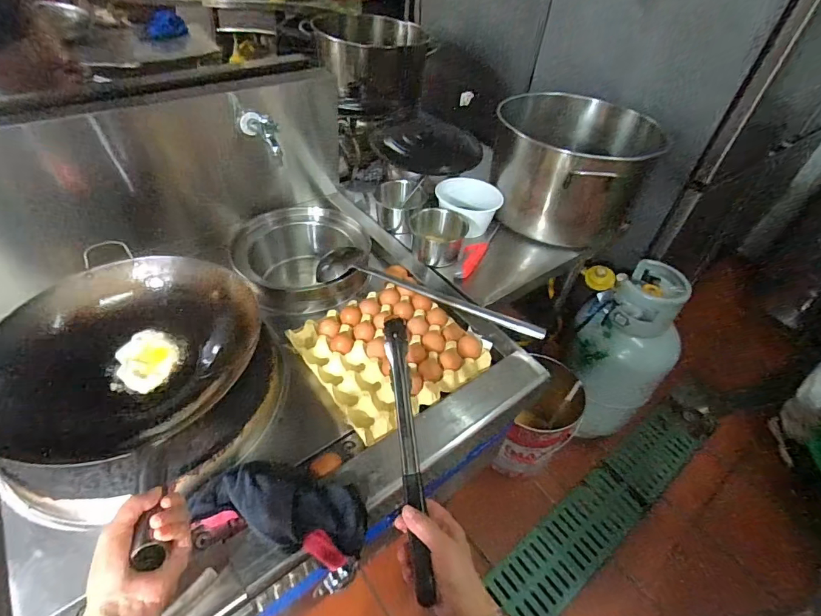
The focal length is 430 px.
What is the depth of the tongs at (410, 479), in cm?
53.9
